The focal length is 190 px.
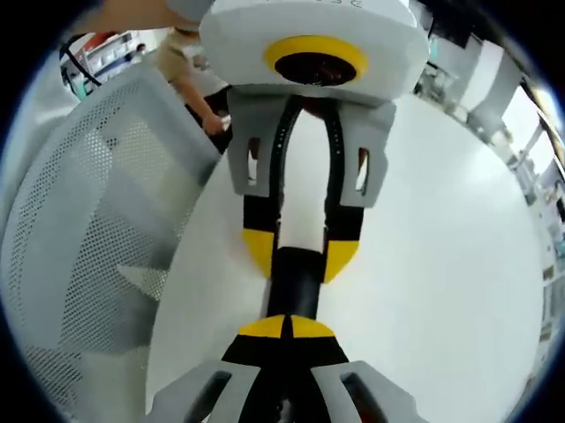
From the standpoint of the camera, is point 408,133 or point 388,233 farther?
point 408,133

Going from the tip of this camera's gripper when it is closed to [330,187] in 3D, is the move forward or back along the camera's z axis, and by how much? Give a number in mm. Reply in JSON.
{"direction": "back", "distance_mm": 21}

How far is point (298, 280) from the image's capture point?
13.5 centimetres

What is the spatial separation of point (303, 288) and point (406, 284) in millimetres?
108

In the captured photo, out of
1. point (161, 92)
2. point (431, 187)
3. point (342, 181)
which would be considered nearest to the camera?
point (342, 181)

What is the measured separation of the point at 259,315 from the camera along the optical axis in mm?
137

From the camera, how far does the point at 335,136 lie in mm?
90

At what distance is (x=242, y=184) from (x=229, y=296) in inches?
3.64

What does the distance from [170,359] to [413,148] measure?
42.5 cm

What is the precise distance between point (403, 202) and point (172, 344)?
28.5 cm

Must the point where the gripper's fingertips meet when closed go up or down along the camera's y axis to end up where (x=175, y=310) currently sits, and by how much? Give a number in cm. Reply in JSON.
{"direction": "down", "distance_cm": 2.1}

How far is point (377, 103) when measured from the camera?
0.223ft

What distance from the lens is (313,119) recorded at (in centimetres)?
24.8

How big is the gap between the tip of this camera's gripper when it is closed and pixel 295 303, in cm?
0.4

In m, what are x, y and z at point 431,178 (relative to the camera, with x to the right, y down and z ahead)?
(0.221, -0.071, 0.212)

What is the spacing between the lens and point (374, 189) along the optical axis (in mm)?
98

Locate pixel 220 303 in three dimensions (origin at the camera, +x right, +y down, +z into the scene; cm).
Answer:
(-5.4, 6.5, 13.9)

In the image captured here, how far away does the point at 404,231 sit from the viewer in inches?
6.81

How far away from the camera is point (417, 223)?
177 mm

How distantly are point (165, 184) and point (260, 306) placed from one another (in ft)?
0.539

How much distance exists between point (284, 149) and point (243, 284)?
0.358 ft

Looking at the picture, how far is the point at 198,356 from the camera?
0.117 meters

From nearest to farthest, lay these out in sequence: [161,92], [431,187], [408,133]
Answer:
1. [161,92]
2. [431,187]
3. [408,133]

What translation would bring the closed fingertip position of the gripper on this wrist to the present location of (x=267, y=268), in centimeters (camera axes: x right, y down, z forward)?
(-2.5, -2.2, 1.1)

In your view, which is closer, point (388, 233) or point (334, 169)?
point (334, 169)

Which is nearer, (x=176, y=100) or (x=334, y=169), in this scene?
(x=334, y=169)

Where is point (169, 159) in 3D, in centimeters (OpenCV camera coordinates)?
(-12.8, -7.3, 16.9)
